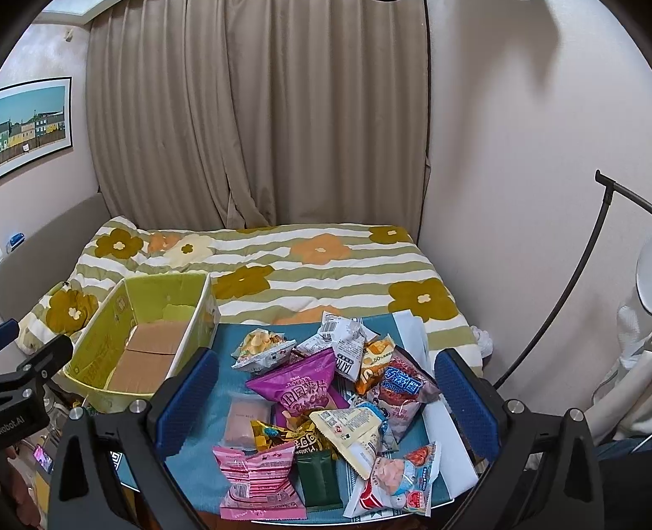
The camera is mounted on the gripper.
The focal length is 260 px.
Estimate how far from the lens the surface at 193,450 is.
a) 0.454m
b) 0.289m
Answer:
b)
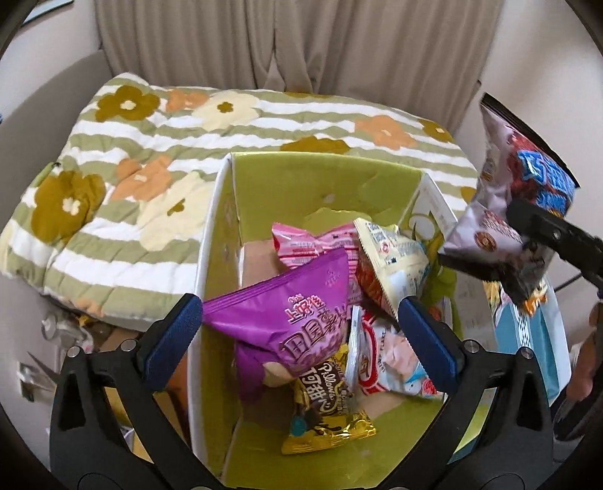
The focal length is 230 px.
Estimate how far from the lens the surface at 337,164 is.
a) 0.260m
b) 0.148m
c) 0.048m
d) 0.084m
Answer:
a)
